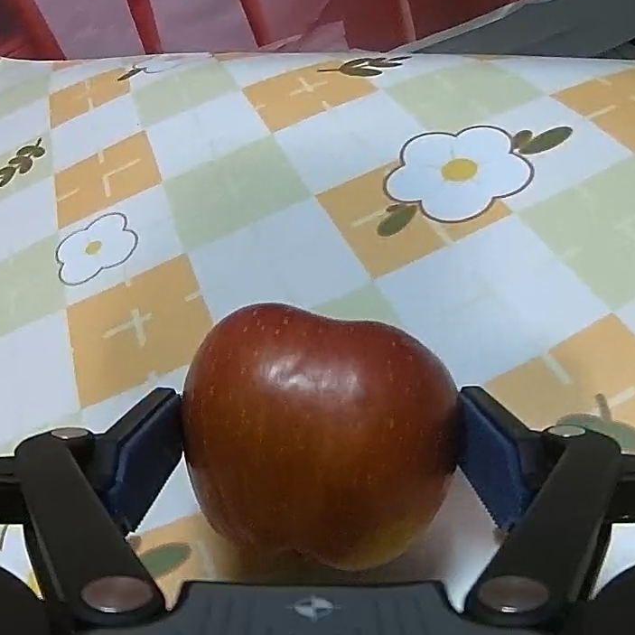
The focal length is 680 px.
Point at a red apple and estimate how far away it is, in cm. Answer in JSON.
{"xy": [320, 431], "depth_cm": 11.5}
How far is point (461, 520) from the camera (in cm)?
15.1
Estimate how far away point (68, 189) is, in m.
0.33
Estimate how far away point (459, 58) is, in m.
0.32
